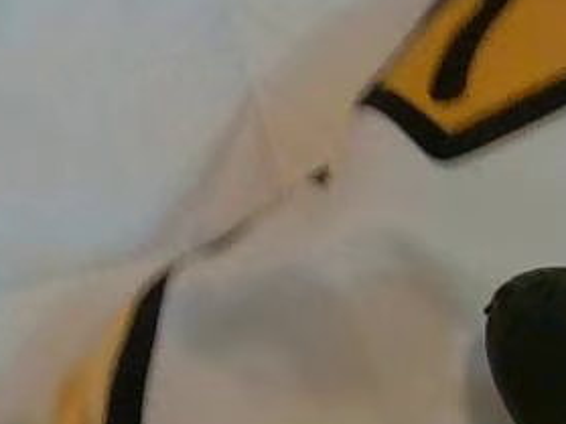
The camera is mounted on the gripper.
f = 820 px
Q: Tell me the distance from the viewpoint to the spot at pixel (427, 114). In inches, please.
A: ~5 in
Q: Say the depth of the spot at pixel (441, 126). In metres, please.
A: ~0.14 m
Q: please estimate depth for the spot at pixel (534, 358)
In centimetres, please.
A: ~10 cm
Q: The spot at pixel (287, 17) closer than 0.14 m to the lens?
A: no
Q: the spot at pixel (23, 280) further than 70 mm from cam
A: yes
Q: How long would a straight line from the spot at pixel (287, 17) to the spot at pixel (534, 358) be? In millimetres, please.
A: ~124 mm
